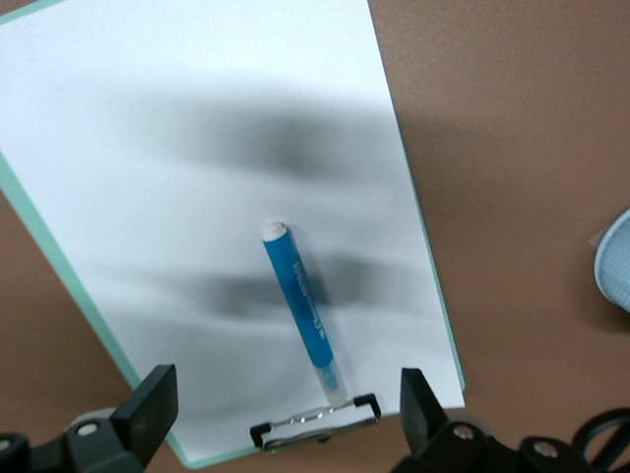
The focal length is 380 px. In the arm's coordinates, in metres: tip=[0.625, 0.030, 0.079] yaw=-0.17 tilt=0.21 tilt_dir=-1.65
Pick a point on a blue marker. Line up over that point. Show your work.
Blue marker: pixel (303, 309)
Spot straight below the gripper: (295, 301)
Offset right in the picture: about 0.005 m
Offset up in the picture: about -0.006 m
Picture right, in the arm's axes = (cos(yaw), sin(yaw)) = (cos(-0.17), sin(-0.17)) = (0.986, -0.169)
Picture up, in the arm's axes = (-sin(yaw), cos(yaw)) = (0.169, 0.986)
Move = offset right * picture right + offset up * picture up = 0.005 * (0.986, -0.169) + (-0.006) * (0.169, 0.986) = (0.004, -0.007) m
New position = tip + move = (0.625, 0.030) + (0.004, -0.007) = (0.629, 0.023) m
Distance to move = sqrt(0.004^2 + (-0.007)^2) = 0.008 m
Lined up to begin with (within 0.02 m)? 0.008 < 0.02, so yes
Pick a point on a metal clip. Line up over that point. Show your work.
Metal clip: pixel (315, 425)
Spot straight below the gripper: (295, 301)
Offset right in the picture: about 0.012 m
Offset up in the picture: about -0.109 m
Picture right, in the arm's axes = (cos(yaw), sin(yaw)) = (cos(-0.17), sin(-0.17)) = (0.986, -0.169)
Picture up, in the arm's axes = (-sin(yaw), cos(yaw)) = (0.169, 0.986)
Move = offset right * picture right + offset up * picture up = 0.012 * (0.986, -0.169) + (-0.109) * (0.169, 0.986) = (-0.007, -0.110) m
New position = tip + move = (0.625, 0.030) + (-0.007, -0.110) = (0.618, -0.080) m
Distance to move = sqrt((-0.007)^2 + (-0.110)^2) = 0.110 m
Lined up to begin with (within 0.02 m)? 0.110 >= 0.02, so no
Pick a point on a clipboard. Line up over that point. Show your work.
Clipboard: pixel (197, 148)
Spot straight below the gripper: (295, 301)
Offset right in the picture: about -0.052 m
Offset up in the picture: about 0.089 m
Picture right, in the arm's axes = (cos(yaw), sin(yaw)) = (cos(-0.17), sin(-0.17)) = (0.986, -0.169)
Picture up, in the arm's axes = (-sin(yaw), cos(yaw)) = (0.169, 0.986)
Move = offset right * picture right + offset up * picture up = -0.052 * (0.986, -0.169) + 0.089 * (0.169, 0.986) = (-0.036, 0.097) m
New position = tip + move = (0.625, 0.030) + (-0.036, 0.097) = (0.589, 0.127) m
Distance to move = sqrt((-0.036)^2 + 0.097^2) = 0.103 m
Lined up to begin with (within 0.02 m)? 0.103 >= 0.02, so no
